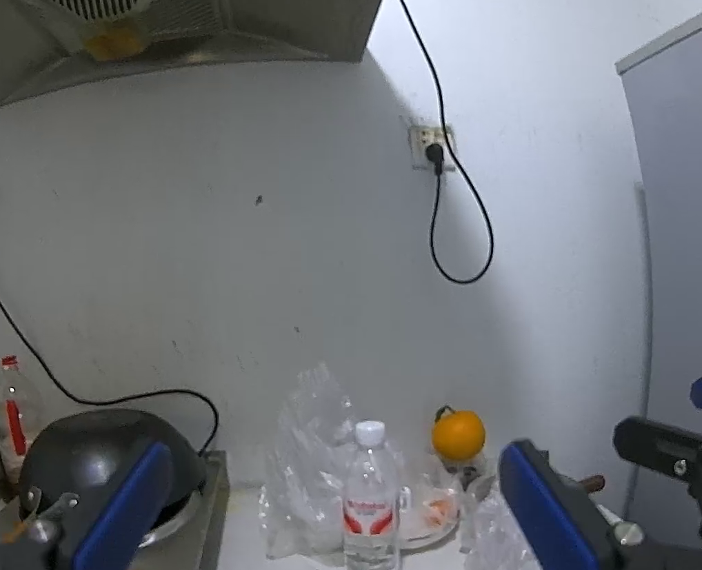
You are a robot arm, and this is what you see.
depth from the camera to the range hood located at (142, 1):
0.506 meters.
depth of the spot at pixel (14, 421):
0.526 meters.
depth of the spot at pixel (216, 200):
0.733 meters.
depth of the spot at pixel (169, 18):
0.588 meters.
